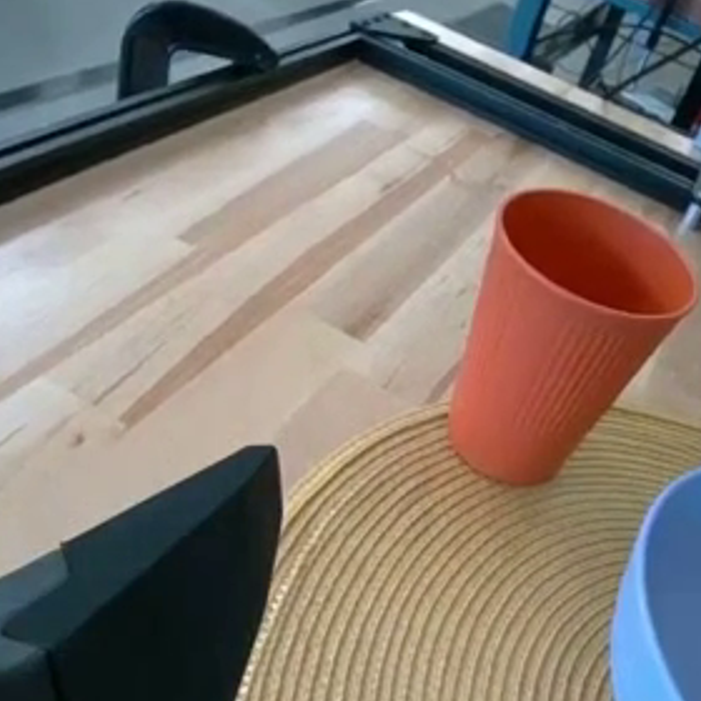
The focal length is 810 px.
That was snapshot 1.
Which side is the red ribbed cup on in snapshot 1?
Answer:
right
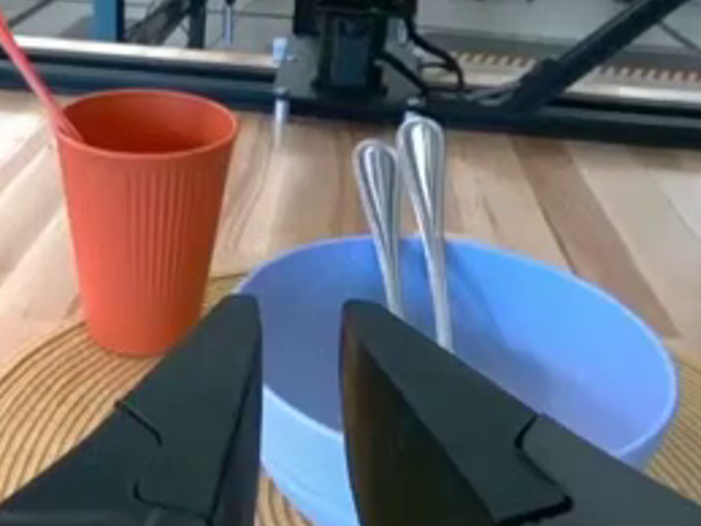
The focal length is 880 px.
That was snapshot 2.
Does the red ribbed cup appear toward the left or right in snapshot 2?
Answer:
left
